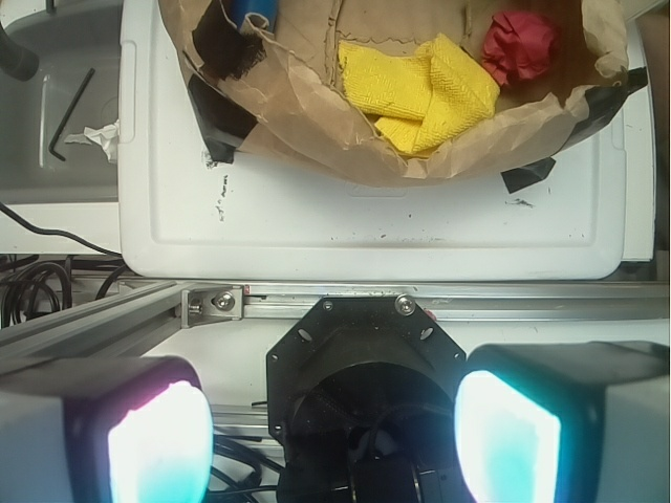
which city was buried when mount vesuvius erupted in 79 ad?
pompeii was buried, along with nearby towns like herculaneum.
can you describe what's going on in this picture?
it's a view down from a robot or gripper, with two glowing fingertips at the bottom and a black mount between them. beyond some metal rails there's a white plastic lid or bin with an open brown paper bag on it holding a few colorful things. a grey tray and some black cables are off to the left.
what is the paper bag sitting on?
it's sitting on a white plastic surface that looks like a bin lid.
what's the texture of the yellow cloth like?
it has a bumpy, woven-looking texture.
What's the depth of the spot at (x=218, y=45) in this frame? [inches] Digits only.
6.7
